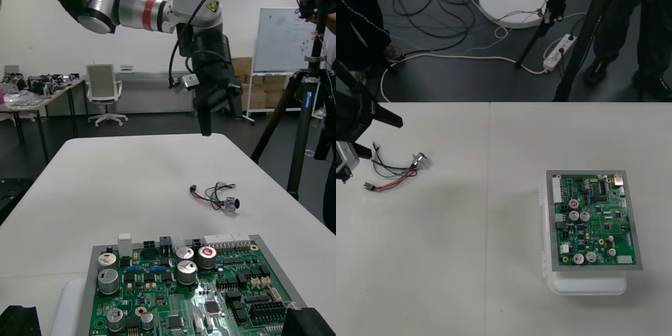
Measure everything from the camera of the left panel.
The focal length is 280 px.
> In this picture, how far from the camera is the green circuit board at (140, 295)?
0.24 metres
> Distance from camera: which is greater, pixel (279, 187) or pixel (29, 16)?
Pixel (29, 16)
> From where the camera stands, is pixel (35, 164) or pixel (298, 25) closer?
Pixel (35, 164)
> How far from the camera would you say pixel (85, 149) is?
1.12 metres
> Is pixel (45, 1) located more distant from the camera compared to pixel (175, 184)?
Yep
> Give the 3D distance separating the green circuit board at (140, 295) and pixel (85, 149).
0.95 metres
